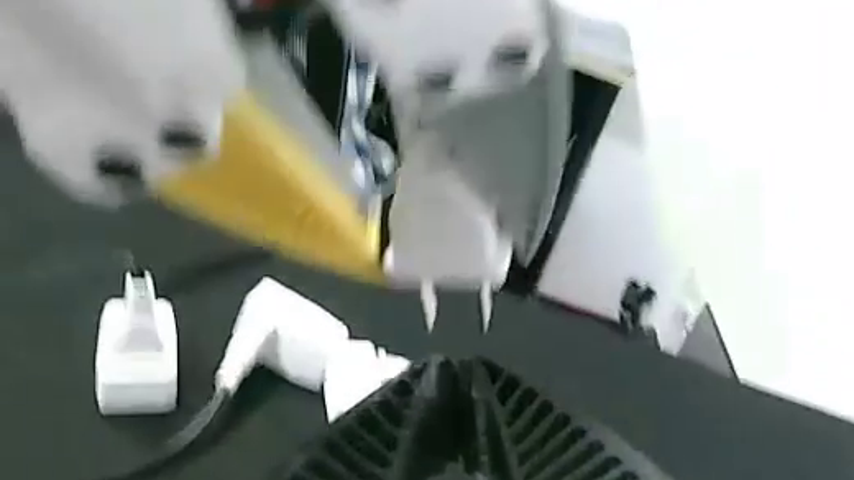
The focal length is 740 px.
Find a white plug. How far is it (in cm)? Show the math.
Location: (137, 350)
Edges: (136, 272), (136, 413)
Apparent span = 413 - 272 = 141 px
True span ≈ 5.8 cm
Distance = focal length * true span / apparent span = 740 * 5.8 / 141 = 30.4 cm
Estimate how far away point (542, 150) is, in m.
0.12
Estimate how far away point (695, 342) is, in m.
1.40
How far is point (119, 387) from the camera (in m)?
0.30
